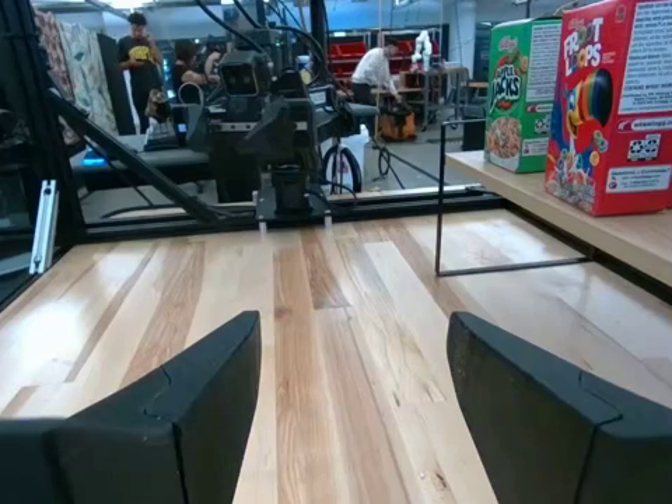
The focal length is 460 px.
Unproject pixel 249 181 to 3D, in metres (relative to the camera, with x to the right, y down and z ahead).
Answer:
(-0.219, -0.179, 1.144)

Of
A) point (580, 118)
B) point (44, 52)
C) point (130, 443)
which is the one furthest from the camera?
point (44, 52)

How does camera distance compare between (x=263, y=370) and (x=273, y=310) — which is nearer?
(x=263, y=370)

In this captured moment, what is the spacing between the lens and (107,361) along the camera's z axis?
1.325 ft

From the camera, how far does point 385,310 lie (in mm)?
484

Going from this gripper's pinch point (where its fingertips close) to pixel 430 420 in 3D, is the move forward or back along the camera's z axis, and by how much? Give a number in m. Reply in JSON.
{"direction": "forward", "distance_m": 0.224}

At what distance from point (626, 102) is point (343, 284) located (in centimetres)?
34.2

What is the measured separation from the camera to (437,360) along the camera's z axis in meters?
0.40

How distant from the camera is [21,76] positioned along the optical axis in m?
0.62

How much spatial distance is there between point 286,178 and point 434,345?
16.70 inches

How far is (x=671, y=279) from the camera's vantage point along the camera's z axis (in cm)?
22.2

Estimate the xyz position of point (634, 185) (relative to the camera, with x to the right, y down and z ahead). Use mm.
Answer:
(179, -40, 277)

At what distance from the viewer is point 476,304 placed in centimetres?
48.9

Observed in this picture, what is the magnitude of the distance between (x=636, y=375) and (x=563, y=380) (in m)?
0.38

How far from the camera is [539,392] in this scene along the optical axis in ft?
0.23

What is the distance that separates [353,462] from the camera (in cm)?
29.8

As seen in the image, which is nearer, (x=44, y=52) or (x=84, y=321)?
(x=84, y=321)

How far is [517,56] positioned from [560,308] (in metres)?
0.25

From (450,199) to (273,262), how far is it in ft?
1.23

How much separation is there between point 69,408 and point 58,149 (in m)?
0.48

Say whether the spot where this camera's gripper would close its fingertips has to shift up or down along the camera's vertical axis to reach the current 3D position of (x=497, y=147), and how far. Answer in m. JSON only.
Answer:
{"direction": "up", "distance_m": 0.117}

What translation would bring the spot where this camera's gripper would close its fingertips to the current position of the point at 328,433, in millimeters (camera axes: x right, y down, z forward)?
(-12, 111, 213)

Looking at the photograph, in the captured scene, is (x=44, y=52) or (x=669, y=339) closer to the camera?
(x=669, y=339)

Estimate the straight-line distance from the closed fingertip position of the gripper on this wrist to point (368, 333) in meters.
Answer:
0.34

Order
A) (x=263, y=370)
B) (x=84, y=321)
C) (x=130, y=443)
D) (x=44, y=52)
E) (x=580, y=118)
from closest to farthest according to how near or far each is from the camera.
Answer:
(x=130, y=443) → (x=580, y=118) → (x=263, y=370) → (x=84, y=321) → (x=44, y=52)

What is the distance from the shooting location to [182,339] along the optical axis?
43.7cm

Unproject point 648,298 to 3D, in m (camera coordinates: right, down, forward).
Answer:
(0.330, 0.050, 0.488)
